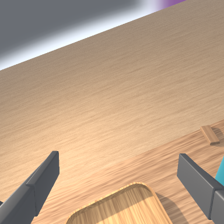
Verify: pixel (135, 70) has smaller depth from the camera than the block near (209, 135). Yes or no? No
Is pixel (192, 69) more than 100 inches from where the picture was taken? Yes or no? No
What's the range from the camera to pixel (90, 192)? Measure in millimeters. About 389 millimeters
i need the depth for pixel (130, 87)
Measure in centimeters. About 206.9 centimeters
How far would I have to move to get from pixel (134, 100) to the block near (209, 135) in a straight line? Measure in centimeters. About 146.3 centimeters
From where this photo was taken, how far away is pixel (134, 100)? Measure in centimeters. About 186.5 centimeters
